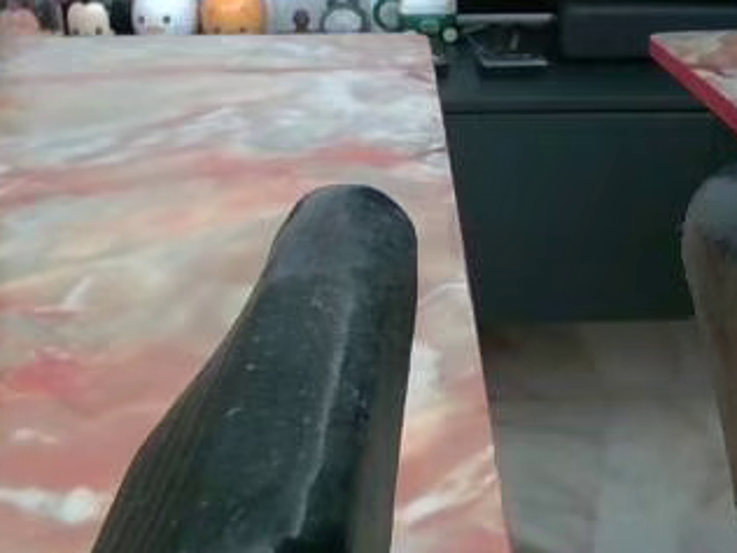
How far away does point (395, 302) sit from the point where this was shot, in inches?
approximately 3.4in
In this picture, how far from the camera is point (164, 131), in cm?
approximately 65.2cm
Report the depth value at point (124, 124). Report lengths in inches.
approximately 26.4in
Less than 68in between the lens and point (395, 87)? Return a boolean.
true
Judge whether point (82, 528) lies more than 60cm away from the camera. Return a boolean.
false
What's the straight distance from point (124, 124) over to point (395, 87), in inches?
approximately 8.0in
